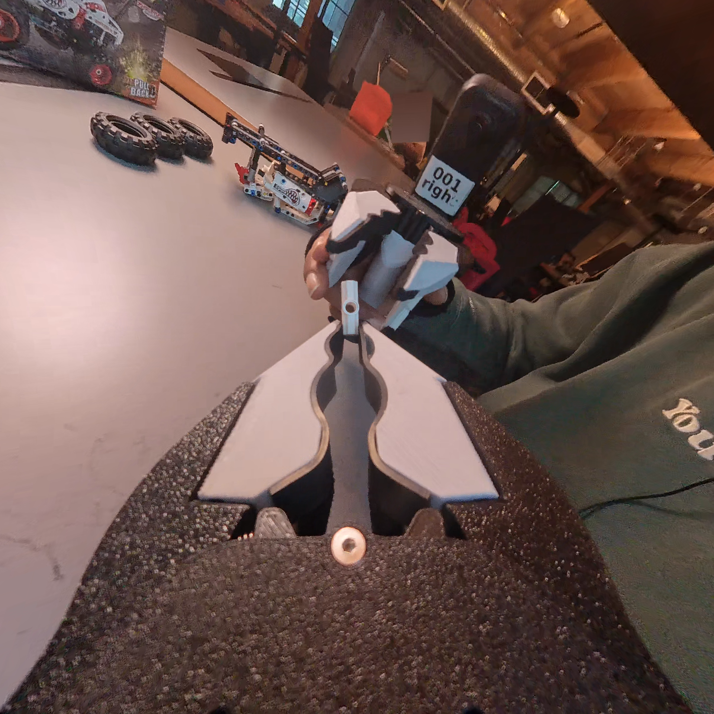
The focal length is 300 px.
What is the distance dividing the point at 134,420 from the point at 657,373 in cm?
35.6

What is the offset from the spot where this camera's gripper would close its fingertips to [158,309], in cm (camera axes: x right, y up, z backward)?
(-14.7, 2.1, -6.9)

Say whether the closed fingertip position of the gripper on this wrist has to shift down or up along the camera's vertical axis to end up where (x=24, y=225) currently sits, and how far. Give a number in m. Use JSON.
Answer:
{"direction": "up", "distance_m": 0.076}

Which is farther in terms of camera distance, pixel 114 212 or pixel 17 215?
pixel 114 212

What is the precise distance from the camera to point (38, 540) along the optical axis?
11.9 cm

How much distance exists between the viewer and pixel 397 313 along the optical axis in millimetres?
185

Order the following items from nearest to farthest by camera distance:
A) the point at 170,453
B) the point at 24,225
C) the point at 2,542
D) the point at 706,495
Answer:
the point at 170,453
the point at 2,542
the point at 706,495
the point at 24,225

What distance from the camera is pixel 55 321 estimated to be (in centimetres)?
17.6

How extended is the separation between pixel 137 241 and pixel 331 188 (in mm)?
289

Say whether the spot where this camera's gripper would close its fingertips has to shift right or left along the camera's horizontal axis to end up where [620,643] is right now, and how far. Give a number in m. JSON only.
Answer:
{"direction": "right", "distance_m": 0.040}

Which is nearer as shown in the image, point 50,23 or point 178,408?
point 178,408

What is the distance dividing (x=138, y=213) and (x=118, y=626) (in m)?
0.332

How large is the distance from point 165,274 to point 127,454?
0.155 m

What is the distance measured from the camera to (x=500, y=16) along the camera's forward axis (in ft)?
15.212

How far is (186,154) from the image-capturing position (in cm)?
40.1

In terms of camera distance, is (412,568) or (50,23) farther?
(50,23)

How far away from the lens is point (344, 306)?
0.441 feet

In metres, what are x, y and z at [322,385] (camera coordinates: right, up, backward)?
(-0.011, -0.009, -0.099)

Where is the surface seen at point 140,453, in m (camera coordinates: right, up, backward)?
(-0.114, -0.051, -0.157)

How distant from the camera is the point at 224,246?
1.042ft

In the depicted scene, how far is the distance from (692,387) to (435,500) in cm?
25.1

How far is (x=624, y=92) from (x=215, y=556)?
7.126 meters

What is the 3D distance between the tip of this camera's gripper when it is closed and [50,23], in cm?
49.7

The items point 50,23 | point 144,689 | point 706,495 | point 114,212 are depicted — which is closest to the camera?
point 144,689

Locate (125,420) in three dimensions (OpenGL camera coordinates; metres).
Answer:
(-0.126, -0.035, -0.163)

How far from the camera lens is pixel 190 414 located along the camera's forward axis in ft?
0.606

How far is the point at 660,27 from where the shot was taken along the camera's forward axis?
260.2 cm
